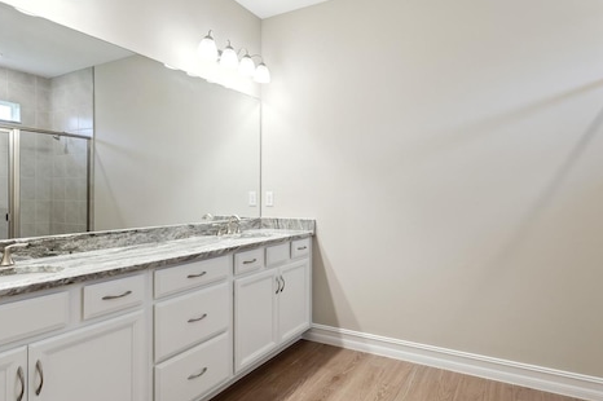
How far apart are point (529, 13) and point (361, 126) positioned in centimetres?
126

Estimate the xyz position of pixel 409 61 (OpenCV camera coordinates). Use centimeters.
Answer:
(77, -99, 245)

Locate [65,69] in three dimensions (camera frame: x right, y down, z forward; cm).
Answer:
(-117, -66, 189)

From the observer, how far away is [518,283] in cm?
212

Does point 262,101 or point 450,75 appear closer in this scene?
point 450,75

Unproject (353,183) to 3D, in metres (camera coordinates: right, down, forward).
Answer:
(0.41, -0.14, 2.68)

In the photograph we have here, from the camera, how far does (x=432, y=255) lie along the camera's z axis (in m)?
2.38

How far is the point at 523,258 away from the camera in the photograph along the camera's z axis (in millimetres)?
2098

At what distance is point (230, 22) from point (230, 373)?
249 centimetres

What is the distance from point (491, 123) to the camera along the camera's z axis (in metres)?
2.17

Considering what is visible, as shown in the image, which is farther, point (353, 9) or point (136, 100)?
point (353, 9)

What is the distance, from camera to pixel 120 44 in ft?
6.93

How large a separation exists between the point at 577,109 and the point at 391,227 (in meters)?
1.34

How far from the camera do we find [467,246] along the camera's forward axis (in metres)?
2.26

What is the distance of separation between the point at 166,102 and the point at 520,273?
251 centimetres

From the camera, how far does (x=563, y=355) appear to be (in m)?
2.00

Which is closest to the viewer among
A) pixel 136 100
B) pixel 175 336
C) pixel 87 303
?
pixel 87 303

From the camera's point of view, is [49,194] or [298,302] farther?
[298,302]

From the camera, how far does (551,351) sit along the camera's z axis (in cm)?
203

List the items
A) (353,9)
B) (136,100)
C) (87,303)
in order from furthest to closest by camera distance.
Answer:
(353,9)
(136,100)
(87,303)

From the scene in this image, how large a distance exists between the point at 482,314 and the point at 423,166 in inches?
41.3

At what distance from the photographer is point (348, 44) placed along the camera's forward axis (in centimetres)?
268

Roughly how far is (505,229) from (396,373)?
1174mm
